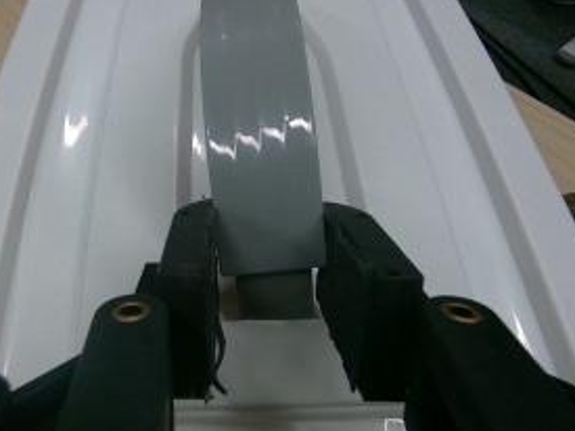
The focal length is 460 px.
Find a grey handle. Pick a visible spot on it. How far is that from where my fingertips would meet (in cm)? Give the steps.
Where the fingertips would meet: pixel (265, 235), depth ≈ 11.2 cm
Grey handle: pixel (258, 116), depth ≈ 9.8 cm
Forward = object depth - fingertip depth = 9.8 - 11.2 = -1.4 cm
Right of the fingertips ≈ -0.3 cm
Down from the fingertips ≈ -2.6 cm
Distance = √(forward² + right² + down²) = √((-1.4)² + (-0.3)² + (-2.6)²) = 3.0 cm
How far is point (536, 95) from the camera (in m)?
1.274
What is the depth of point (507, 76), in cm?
131.3
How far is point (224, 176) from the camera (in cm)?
9.7
